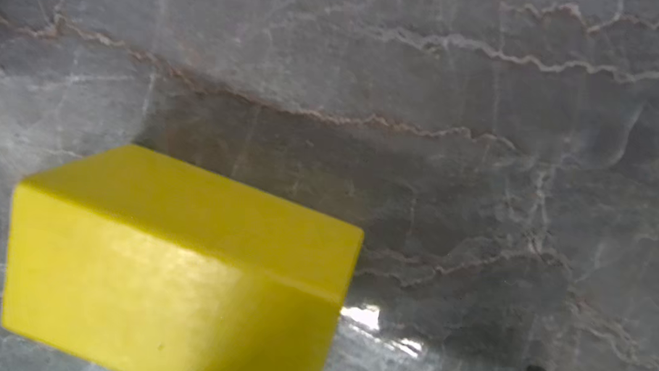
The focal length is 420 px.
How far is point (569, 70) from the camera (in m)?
0.086
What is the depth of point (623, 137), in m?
0.088
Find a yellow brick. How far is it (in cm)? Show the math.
Location: (180, 278)
Edges: (11, 215), (333, 336)
Span in pixels = √((333 - 11)² + (336 - 215)²) = 344 px
Physical span ≈ 5.9 cm
Depth = focal length × physical span / span in pixels = 420 × 5.9 / 344 = 7.2 cm
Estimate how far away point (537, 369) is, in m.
0.092
